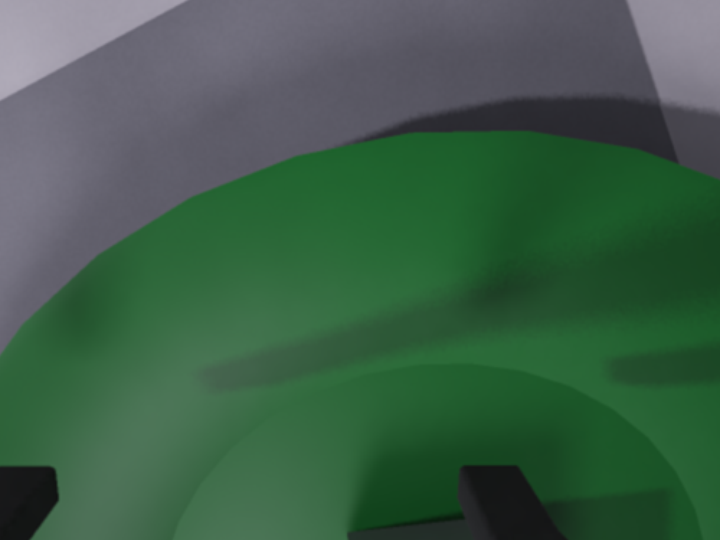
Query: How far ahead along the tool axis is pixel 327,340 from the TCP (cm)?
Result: 2.2 centimeters.
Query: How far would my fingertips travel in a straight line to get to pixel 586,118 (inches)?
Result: 3.9 inches.
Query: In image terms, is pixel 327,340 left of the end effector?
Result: No.
